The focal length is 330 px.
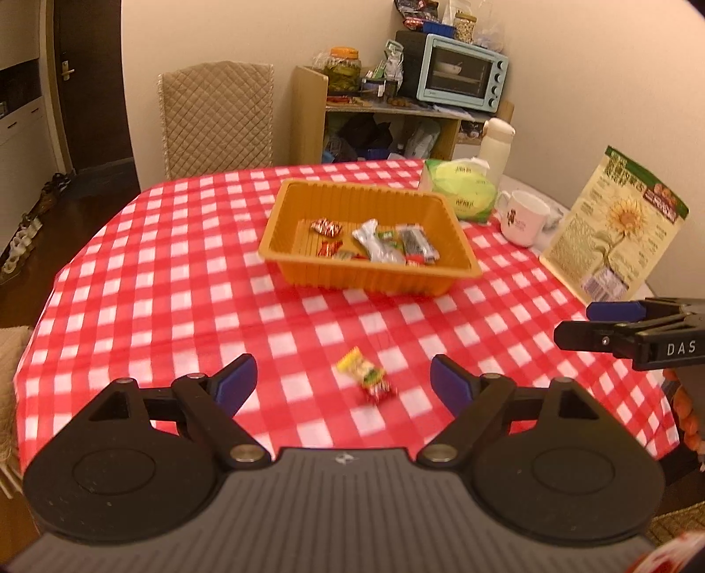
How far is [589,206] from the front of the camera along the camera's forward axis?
17.59 inches

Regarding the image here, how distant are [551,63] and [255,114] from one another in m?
1.22

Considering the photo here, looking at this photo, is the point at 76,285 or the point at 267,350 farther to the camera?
the point at 76,285

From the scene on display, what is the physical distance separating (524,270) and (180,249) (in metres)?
0.56

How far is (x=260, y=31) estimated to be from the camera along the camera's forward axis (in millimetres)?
1020

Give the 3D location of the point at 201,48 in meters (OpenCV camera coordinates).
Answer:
(-0.566, -0.915, 0.977)

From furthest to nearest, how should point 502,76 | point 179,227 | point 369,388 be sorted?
point 502,76, point 179,227, point 369,388

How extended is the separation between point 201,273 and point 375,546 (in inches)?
17.31

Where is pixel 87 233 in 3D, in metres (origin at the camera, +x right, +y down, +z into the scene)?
(-1.695, -0.297, 1.664)

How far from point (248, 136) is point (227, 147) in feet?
0.29

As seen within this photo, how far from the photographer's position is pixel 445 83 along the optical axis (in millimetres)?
1144

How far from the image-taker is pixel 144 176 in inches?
48.80

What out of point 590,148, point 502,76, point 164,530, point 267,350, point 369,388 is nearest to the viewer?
point 164,530

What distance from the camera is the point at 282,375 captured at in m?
0.33

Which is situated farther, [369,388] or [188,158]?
[188,158]

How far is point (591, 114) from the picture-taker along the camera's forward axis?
855 millimetres

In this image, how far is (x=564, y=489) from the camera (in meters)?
0.04

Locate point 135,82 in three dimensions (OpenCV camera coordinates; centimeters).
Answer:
(-84.5, -79.2, 94.9)

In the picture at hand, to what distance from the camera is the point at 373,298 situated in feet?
1.38

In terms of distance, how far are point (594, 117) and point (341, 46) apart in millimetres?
1029

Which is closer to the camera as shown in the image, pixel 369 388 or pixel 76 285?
pixel 369 388

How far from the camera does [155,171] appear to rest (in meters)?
1.25

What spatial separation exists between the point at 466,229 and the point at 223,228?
1.405ft
